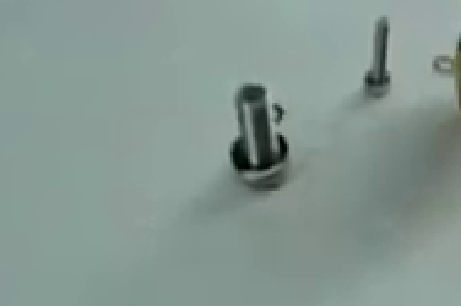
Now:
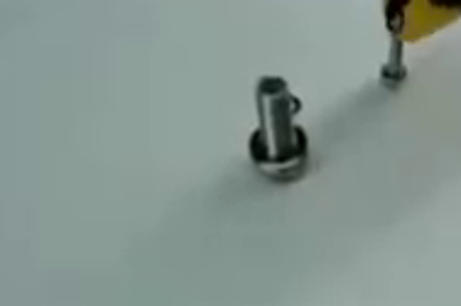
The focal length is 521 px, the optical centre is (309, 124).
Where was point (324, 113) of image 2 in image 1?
[307, 121]
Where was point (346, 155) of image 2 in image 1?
[331, 163]
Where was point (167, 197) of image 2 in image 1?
[153, 206]
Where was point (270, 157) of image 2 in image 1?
[252, 166]
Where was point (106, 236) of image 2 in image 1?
[93, 245]
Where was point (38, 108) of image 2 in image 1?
[24, 118]
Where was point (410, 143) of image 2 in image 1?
[395, 149]
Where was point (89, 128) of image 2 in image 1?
[75, 138]
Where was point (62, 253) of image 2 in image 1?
[49, 262]
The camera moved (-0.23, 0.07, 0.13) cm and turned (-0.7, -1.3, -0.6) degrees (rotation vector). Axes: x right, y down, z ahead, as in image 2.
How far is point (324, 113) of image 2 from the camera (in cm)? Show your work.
Match in image 1: (307, 121)
Lens distortion: small
Corrected for the turn = (307, 121) rotated by (0.7, 1.3, 0.6) degrees = (319, 115)
Shift in x = 319 - 324 = -5 px, too small to triangulate
Depth ≈ 35.6 cm
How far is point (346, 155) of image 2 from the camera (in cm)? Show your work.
Match in image 1: (331, 163)
Lens distortion: small
Corrected for the turn = (331, 163) rotated by (0.7, 1.3, 0.6) degrees = (342, 157)
Shift in x = 342 - 346 = -4 px, too small to triangulate
Depth ≈ 33.2 cm
